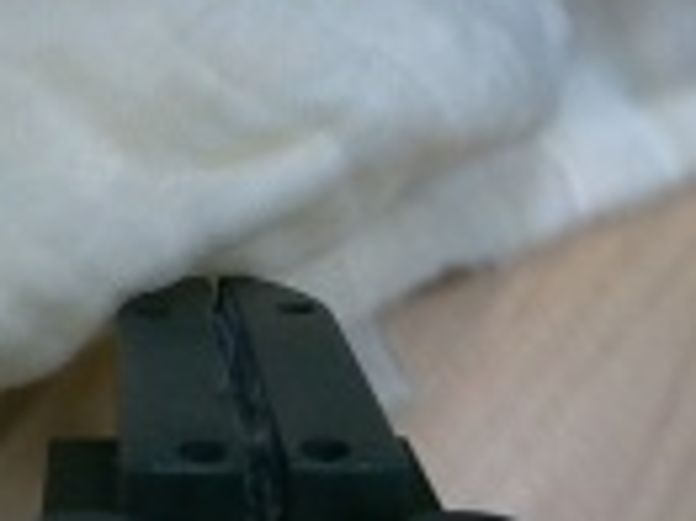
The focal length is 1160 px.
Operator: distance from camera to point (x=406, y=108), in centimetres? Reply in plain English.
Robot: The distance between the lens and point (x=406, y=108) is 11.7 cm.
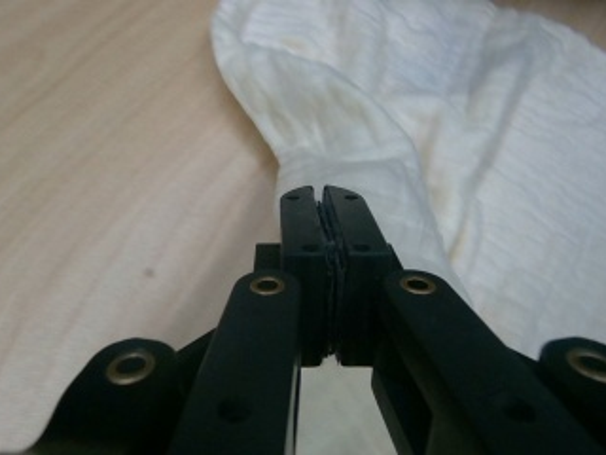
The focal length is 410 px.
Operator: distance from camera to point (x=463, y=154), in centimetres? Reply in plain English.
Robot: The distance between the lens and point (x=463, y=154) is 19.2 cm.
